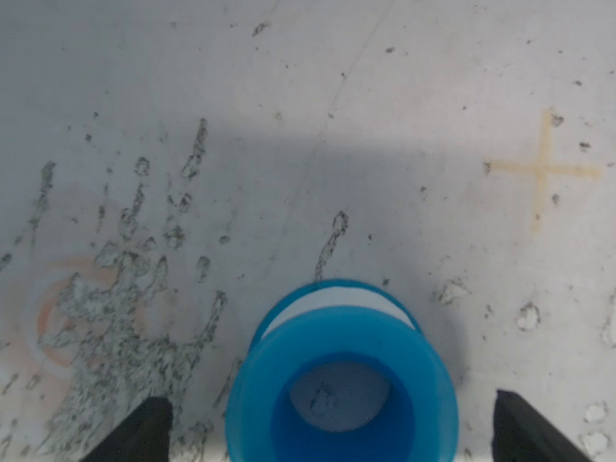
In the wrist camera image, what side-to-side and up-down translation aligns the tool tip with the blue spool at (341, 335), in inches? 0.1 right and 0.9 up
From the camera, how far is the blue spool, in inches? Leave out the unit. 3.4
